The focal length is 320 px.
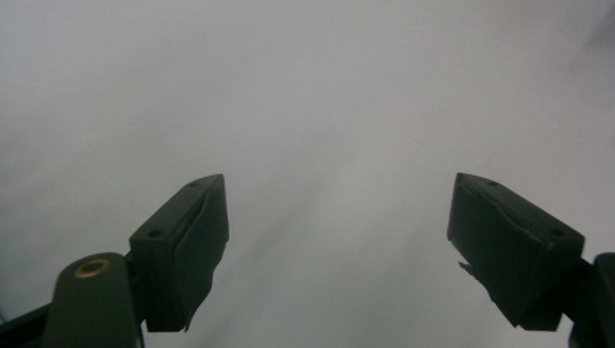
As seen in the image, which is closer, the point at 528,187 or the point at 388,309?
the point at 388,309

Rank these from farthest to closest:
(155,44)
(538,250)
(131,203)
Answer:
1. (155,44)
2. (131,203)
3. (538,250)

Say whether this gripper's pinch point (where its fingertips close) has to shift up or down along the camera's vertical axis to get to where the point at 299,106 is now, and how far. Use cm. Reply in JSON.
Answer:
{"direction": "up", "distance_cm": 4.8}

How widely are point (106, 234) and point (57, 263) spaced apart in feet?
0.076

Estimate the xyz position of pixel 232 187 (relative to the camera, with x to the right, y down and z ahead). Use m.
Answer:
(-0.040, 0.007, 0.169)

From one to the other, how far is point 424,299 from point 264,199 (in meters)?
0.099

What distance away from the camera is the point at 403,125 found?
19.7 cm

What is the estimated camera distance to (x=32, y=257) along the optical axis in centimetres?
14.4

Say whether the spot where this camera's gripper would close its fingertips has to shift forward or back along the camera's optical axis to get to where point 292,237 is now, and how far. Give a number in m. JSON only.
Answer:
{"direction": "forward", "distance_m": 0.051}

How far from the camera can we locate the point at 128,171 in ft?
0.536

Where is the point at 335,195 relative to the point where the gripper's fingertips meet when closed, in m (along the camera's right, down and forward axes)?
(0.006, 0.004, 0.062)

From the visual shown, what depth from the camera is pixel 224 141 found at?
17.6cm

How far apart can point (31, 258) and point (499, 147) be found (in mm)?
264

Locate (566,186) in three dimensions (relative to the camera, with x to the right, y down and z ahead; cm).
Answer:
(16.5, 0.8, 19.9)

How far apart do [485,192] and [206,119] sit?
5.77 inches

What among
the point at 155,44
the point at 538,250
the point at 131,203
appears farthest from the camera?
the point at 155,44

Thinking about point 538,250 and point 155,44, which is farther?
point 155,44

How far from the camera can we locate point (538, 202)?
0.193 m

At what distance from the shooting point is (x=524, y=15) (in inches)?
9.67

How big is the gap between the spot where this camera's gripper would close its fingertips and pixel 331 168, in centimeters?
6.8

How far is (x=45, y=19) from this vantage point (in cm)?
18.5

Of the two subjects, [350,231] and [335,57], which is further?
[335,57]

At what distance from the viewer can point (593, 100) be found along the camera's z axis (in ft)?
0.745

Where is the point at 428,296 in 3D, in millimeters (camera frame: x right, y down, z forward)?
(63, 64, 165)

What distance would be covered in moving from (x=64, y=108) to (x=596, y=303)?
0.225 m

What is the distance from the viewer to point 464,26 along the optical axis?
23.2 centimetres

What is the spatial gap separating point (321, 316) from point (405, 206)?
0.075 m
